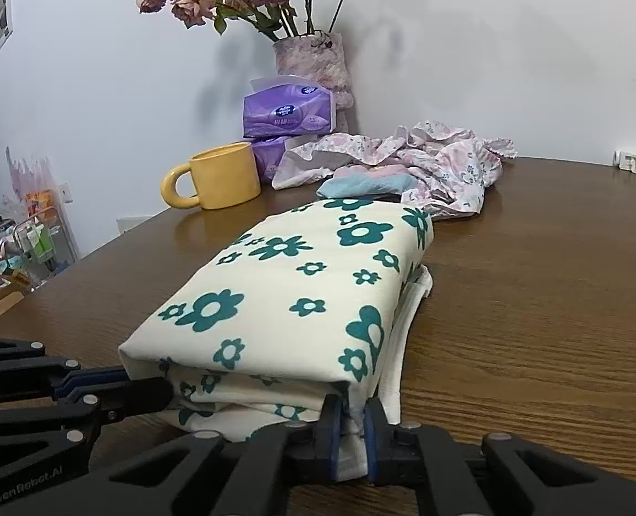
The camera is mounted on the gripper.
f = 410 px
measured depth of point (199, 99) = 0.963 meters.
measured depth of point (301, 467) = 0.087 meters.
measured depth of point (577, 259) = 0.288 meters.
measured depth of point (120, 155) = 1.217 meters.
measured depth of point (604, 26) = 0.476 meters.
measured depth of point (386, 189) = 0.477 meters.
